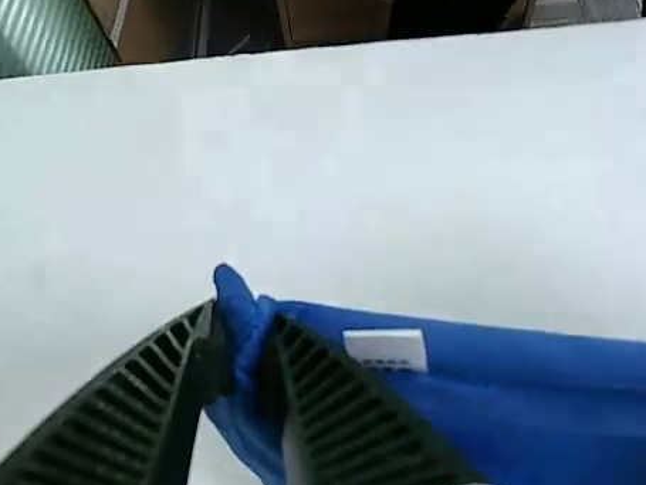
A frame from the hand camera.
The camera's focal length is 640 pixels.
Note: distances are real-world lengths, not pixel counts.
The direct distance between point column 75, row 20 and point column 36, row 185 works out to 84 centimetres.
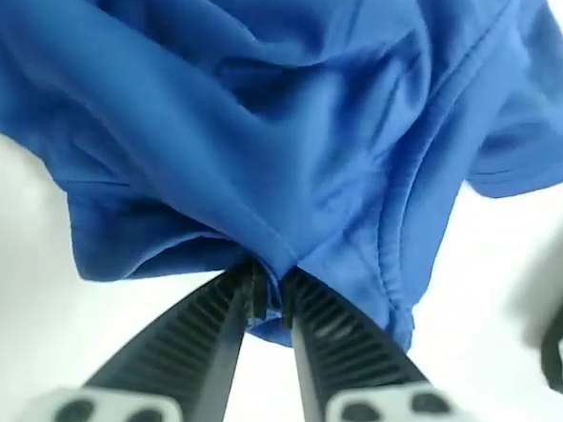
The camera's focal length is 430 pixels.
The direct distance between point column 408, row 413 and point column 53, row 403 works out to 6 centimetres.
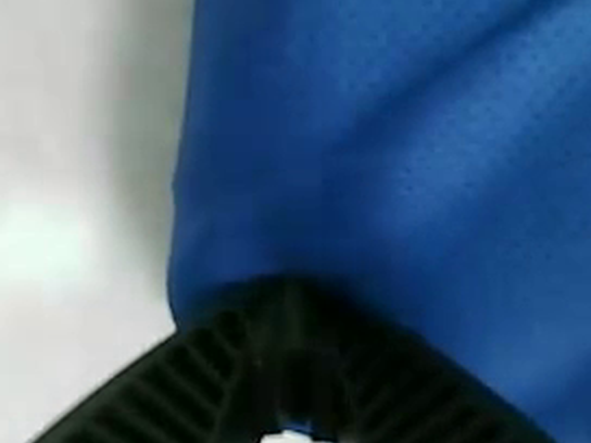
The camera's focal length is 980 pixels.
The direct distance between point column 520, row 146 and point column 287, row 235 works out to 3 centimetres.
